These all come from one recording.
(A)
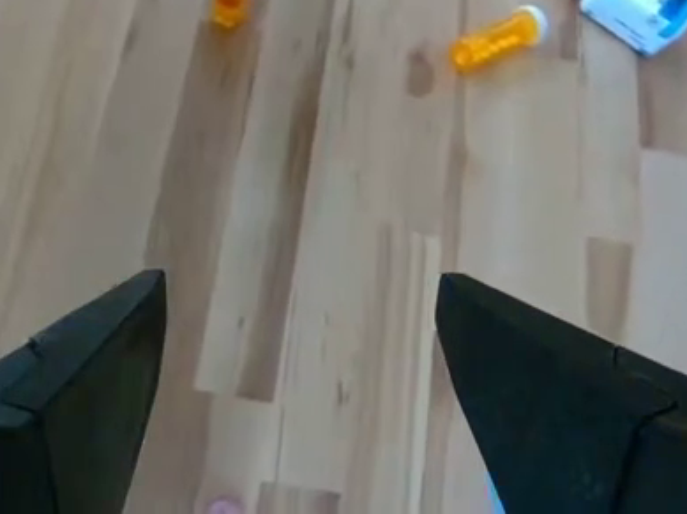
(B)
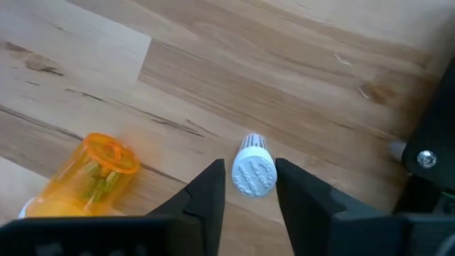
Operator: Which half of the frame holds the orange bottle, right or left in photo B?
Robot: Left.
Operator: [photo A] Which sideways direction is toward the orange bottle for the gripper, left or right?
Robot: Right.
